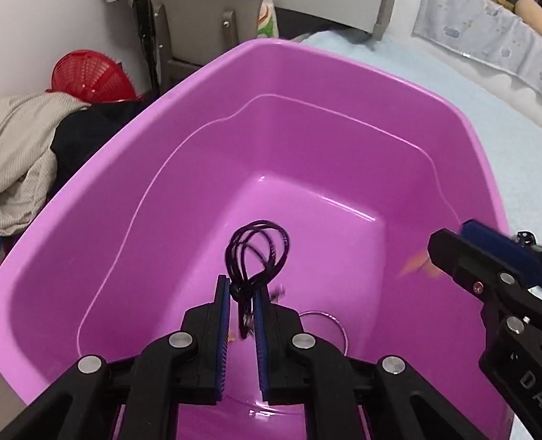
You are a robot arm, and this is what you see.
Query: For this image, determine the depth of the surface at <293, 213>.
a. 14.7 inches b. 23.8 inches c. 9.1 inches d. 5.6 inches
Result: a. 14.7 inches
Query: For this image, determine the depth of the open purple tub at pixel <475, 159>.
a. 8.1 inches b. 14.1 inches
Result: a. 8.1 inches
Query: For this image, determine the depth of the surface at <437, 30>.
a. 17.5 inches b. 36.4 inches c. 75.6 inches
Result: b. 36.4 inches
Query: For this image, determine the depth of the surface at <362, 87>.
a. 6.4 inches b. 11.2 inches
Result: b. 11.2 inches
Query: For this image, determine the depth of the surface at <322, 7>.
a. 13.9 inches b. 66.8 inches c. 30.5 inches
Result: c. 30.5 inches
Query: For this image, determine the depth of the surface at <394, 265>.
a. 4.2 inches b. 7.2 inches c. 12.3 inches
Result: c. 12.3 inches
